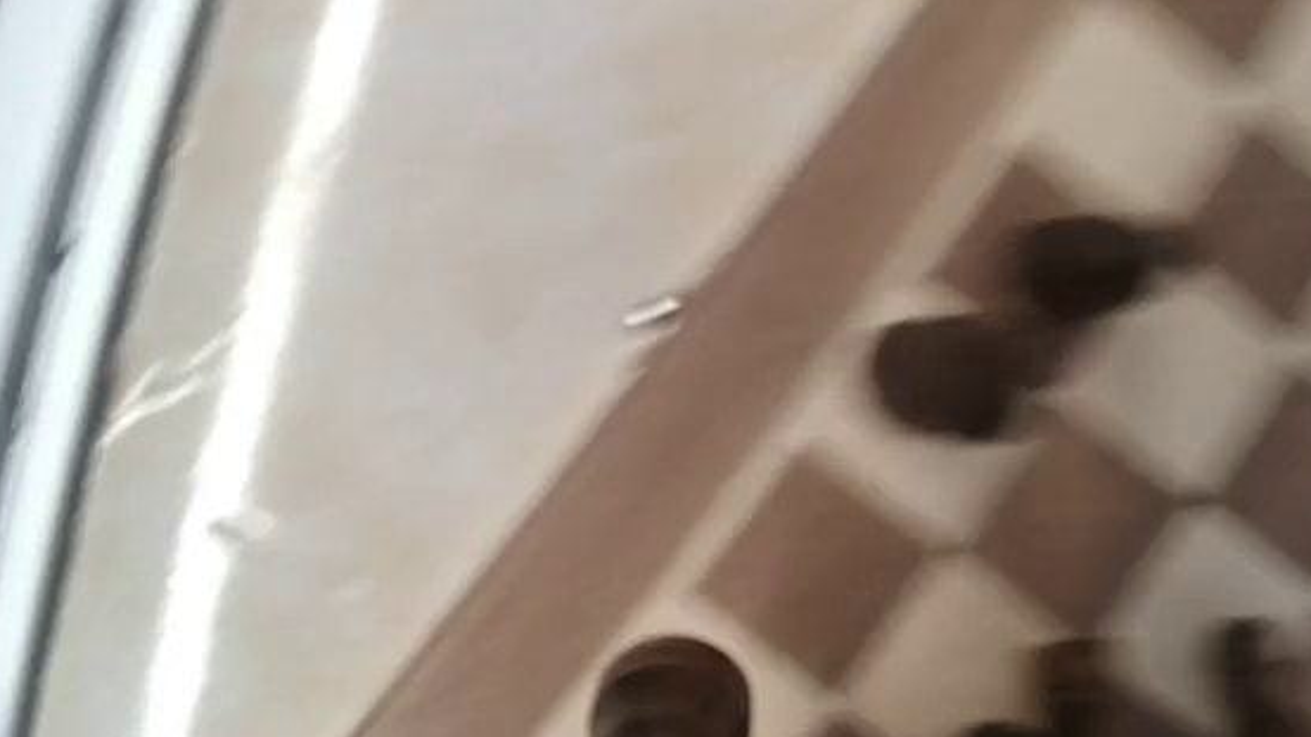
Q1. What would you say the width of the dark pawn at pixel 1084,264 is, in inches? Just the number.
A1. 0.6

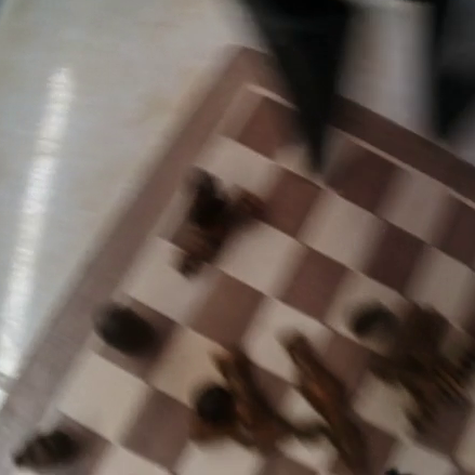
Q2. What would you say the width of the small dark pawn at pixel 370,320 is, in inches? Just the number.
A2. 0.5

